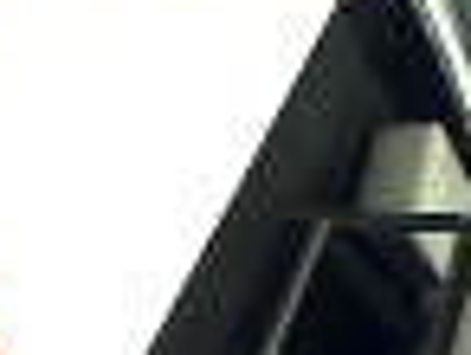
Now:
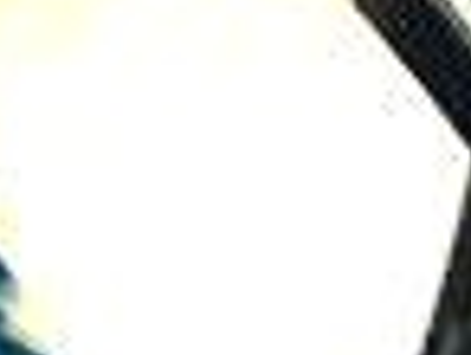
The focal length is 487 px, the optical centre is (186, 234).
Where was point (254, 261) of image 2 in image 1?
out of view
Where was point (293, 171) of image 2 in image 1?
out of view
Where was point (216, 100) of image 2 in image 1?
out of view
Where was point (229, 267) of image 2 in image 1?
out of view
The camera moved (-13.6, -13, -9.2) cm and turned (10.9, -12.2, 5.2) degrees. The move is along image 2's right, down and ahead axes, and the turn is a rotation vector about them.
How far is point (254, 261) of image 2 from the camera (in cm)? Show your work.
Same point in image 1: out of view, so can't triangulate
Depth by eye ≈ 47.8 cm
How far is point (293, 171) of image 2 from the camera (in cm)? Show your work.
Same point in image 1: out of view, so can't triangulate
Depth by eye ≈ 52.3 cm
